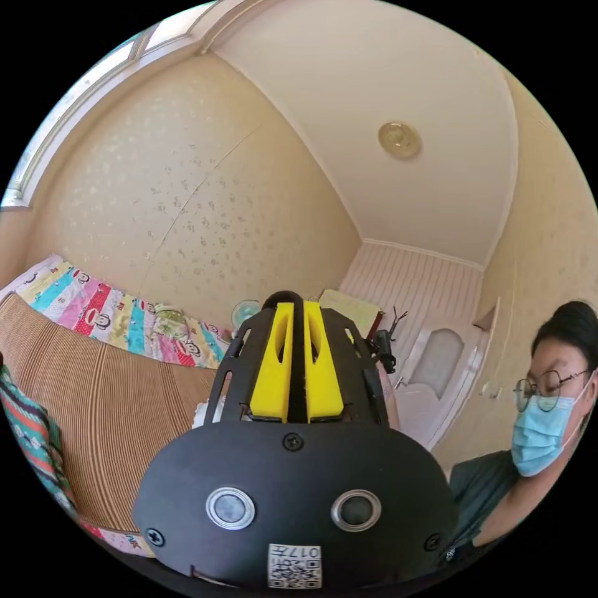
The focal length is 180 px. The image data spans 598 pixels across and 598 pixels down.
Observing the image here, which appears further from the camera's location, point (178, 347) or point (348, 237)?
point (348, 237)

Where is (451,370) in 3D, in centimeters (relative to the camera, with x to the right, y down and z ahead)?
(217.0, 93.6, 187.3)

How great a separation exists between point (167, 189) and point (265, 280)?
1.503 metres

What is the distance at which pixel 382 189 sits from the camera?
2049 mm

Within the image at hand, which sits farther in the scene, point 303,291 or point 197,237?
point 303,291

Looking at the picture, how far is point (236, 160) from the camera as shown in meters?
1.385

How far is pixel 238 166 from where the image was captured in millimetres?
1427

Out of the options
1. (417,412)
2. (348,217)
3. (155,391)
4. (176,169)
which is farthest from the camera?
(348,217)

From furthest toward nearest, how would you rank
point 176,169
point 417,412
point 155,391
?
point 417,412, point 176,169, point 155,391

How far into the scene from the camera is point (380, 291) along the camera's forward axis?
281.8 cm

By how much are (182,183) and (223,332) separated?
5.289 feet

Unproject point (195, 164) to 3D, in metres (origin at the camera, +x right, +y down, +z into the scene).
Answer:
(-0.998, -1.340, 1.157)

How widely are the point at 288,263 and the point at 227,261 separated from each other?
0.846m

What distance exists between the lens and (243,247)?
71.88 inches

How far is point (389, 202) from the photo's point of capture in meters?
2.204

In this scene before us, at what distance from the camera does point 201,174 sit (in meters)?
1.235

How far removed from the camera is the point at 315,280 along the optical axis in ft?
9.182

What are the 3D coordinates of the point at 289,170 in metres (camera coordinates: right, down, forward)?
(-0.141, -1.684, 1.822)

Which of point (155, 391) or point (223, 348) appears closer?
point (155, 391)

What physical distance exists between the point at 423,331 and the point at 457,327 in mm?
568

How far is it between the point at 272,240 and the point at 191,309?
121.8 cm

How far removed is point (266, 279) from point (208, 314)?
81.7 centimetres

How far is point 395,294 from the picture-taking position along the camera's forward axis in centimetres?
267.6
